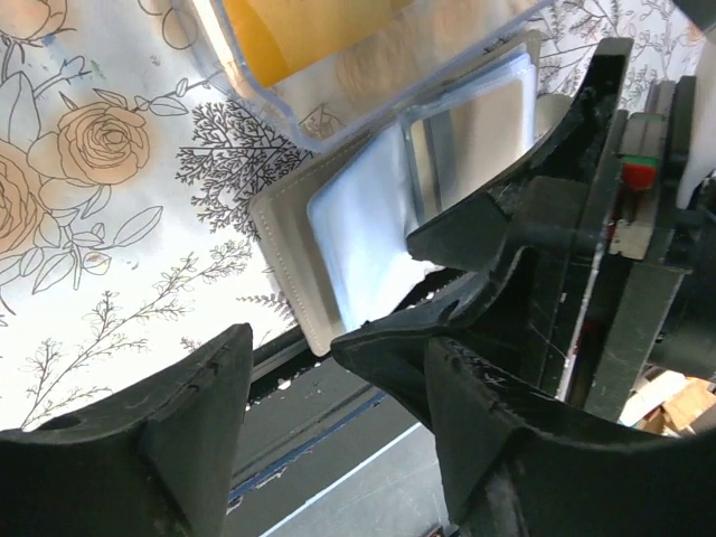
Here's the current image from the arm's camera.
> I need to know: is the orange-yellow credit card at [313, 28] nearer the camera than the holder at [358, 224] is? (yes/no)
yes
